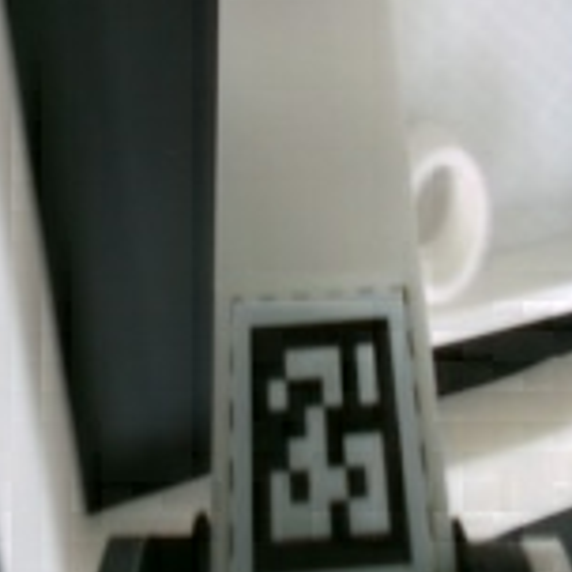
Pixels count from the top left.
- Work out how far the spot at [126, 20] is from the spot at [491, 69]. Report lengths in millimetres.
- 137mm.
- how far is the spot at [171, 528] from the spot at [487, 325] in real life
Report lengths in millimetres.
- 129mm.
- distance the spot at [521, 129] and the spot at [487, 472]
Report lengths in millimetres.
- 76mm.
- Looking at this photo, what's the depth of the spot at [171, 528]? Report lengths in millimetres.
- 237mm.
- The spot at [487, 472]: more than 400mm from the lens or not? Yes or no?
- No.
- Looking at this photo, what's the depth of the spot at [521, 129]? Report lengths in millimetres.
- 232mm.
